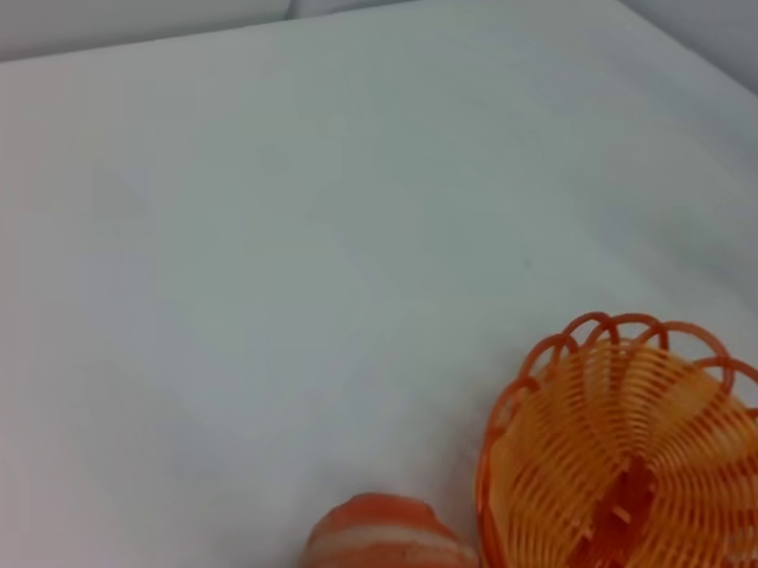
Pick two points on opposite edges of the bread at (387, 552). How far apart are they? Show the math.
True span ≈ 5.1 cm
Endpoints: (304, 552), (471, 552)
Span in the image = 471 − 304 = 167 px
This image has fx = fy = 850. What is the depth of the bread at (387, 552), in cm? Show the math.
Distance = focal length × true span / span in the image = 850 × 5.1 / 167 = 26.0 cm
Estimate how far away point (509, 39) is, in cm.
63.4
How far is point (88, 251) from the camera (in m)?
0.34
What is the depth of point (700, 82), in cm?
70.7
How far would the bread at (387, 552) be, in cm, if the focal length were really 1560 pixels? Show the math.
Distance = focal length × true span / span in the image = 1560 × 5.1 / 167 = 47.6 cm
